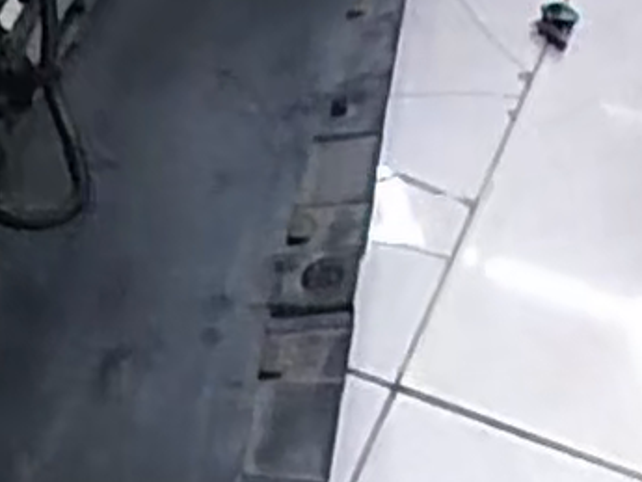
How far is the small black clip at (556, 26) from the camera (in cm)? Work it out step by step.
Opposite edges: (566, 2), (547, 44)
True span ≈ 3.3 cm
Span in the image = √((566 − 547)² + (44 − 2)²) = 46 px
Focal length ≈ 1350 px
Distance = focal length × true span / span in the image = 1350 × 3.3 / 46 = 96.8 cm
